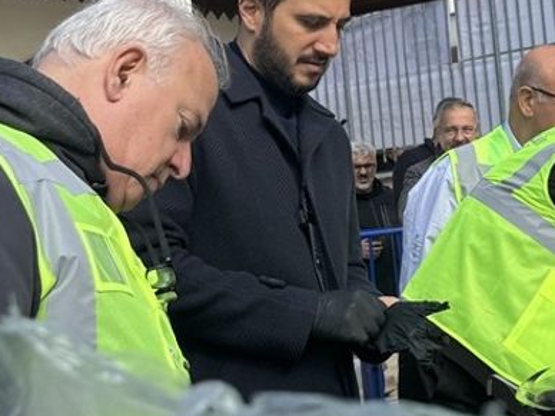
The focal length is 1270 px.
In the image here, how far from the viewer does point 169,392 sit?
78cm

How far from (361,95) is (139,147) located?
1010 cm

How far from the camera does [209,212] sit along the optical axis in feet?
7.70

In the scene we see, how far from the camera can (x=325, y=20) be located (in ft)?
8.08

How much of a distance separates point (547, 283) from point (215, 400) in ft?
6.46

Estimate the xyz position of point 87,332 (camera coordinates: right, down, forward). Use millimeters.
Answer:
(-179, 119, 1287)

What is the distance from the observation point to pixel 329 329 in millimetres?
2144

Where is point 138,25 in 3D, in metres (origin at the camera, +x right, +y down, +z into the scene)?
(-0.16, -0.21, 1.50)

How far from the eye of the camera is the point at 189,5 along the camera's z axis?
2.09m

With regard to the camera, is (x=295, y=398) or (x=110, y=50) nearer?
(x=295, y=398)

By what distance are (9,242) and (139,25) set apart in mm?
381

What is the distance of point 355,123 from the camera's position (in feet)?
38.1

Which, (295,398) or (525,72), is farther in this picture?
(525,72)

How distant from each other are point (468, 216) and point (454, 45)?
8192 millimetres

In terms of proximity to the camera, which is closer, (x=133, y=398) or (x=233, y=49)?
(x=133, y=398)

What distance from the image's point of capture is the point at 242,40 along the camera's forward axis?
100 inches

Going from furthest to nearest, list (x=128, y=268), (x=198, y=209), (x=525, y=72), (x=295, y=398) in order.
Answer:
1. (x=525, y=72)
2. (x=198, y=209)
3. (x=128, y=268)
4. (x=295, y=398)

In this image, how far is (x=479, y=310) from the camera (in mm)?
2735

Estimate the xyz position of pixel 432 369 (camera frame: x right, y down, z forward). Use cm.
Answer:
(31, 32, 251)

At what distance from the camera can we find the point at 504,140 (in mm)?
4083

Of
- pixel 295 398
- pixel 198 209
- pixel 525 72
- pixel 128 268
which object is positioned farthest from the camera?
pixel 525 72

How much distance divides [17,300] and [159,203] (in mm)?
1047

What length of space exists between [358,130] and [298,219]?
9251 millimetres
